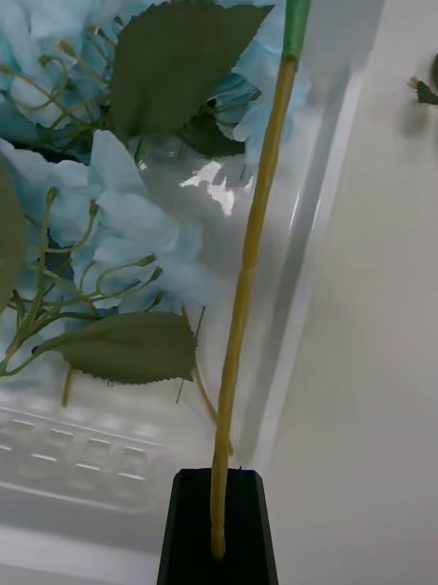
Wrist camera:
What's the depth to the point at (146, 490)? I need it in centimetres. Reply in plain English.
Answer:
In camera coordinates, the point at (146, 490) has a depth of 27.1 cm.
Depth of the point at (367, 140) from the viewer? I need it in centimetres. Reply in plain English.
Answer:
Measured from the camera, the point at (367, 140) is 33.4 cm away.
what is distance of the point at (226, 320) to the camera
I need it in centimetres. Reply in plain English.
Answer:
The photo places the point at (226, 320) at a depth of 28.6 cm.
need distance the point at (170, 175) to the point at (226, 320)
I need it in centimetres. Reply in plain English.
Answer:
Measured in 3D, the distance from the point at (170, 175) to the point at (226, 320) is 12.0 cm.
